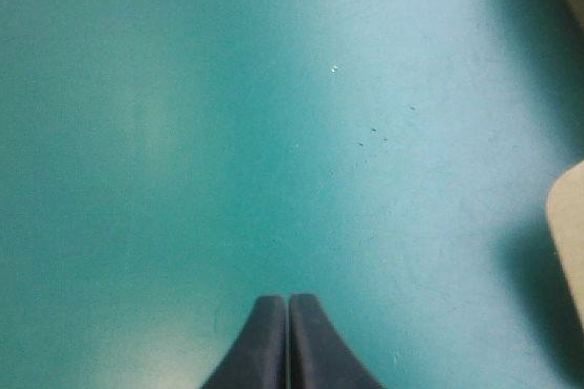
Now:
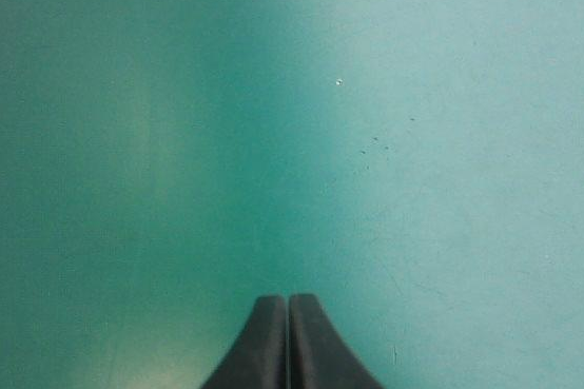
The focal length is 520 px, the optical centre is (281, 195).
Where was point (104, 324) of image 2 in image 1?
[96, 327]
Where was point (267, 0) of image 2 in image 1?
out of view
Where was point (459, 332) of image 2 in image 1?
[462, 334]
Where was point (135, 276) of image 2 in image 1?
[126, 278]
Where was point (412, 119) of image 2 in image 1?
[413, 108]
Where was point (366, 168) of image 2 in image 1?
[364, 161]
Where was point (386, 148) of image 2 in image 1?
[385, 139]
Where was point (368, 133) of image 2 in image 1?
[366, 123]
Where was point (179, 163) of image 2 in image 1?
[169, 158]
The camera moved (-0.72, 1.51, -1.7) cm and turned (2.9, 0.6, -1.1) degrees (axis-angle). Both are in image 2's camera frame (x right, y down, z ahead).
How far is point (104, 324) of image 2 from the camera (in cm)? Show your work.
Same point in image 1: (96, 327)
Lens distortion: small
Corrected for the turn = (96, 327) rotated by (-2.9, -0.6, 1.1) degrees = (84, 352)
Disparity in y = 352 - 324 = 28 px
Pixels from centre = 352 - 195 = 157 px
Depth = (focal length · move down - pixels from centre · move ahead) / disparity = (520 · 1.51 - 157 · (-1.7)) / 28 = (785.2 - (-266.9)) / 28 = 1052.1 / 28 = 37.6 cm
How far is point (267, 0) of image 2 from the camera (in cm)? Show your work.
Same point in image 1: out of view, so can't triangulate
Depth ≈ 42.7 cm
